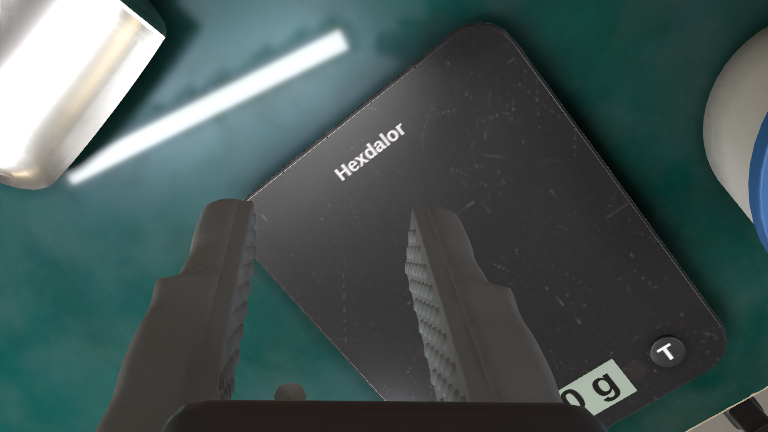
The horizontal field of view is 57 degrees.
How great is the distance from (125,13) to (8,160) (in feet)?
0.352

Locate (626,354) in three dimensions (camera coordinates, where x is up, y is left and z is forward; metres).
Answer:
(-0.072, -0.126, 0.370)

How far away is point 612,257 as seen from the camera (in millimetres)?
353

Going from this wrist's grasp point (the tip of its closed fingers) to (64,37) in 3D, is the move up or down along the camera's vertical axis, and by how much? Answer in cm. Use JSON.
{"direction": "up", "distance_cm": 9.3}

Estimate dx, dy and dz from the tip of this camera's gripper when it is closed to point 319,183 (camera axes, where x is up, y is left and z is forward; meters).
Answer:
(0.021, 0.020, 0.185)

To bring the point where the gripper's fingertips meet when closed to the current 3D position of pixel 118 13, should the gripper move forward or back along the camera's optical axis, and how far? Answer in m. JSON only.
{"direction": "forward", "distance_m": 0.178}

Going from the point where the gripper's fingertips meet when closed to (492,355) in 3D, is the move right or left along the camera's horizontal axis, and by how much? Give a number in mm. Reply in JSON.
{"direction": "right", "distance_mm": 29}

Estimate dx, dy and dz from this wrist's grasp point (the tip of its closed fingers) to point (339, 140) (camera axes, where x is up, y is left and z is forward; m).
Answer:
(0.041, 0.009, 0.176)

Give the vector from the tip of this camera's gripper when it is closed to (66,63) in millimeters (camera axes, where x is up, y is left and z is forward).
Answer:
(81, 148, 190)

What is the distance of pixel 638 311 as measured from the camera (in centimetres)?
36.2

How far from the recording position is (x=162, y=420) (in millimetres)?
92

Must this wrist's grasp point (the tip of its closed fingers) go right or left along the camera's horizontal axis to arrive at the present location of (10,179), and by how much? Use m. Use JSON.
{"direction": "left", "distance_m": 0.188}

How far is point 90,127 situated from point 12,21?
60 mm

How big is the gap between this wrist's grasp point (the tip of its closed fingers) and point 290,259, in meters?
0.204

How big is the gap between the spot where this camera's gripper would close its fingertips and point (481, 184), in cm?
18.9

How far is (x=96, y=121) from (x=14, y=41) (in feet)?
0.179

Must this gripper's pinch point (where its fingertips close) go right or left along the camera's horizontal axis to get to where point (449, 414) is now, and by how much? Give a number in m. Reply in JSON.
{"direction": "right", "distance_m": 0.017}

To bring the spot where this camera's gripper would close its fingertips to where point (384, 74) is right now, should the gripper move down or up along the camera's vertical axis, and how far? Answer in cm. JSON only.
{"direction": "up", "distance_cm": 7.4}

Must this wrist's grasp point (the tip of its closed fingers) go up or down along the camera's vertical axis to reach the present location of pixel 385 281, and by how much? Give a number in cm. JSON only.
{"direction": "down", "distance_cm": 2.9}

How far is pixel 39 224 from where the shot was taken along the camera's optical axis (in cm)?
39.4
